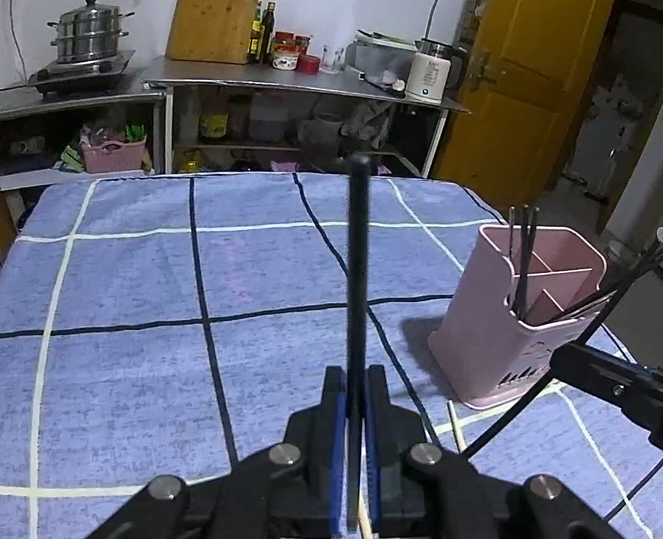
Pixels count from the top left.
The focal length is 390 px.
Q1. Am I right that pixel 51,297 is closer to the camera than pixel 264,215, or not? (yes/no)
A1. yes

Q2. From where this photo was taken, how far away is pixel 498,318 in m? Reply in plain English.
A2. Approximately 0.287 meters.

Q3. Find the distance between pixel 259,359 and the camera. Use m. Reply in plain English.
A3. Estimated at 0.329 meters.

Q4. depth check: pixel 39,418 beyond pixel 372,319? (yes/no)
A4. no

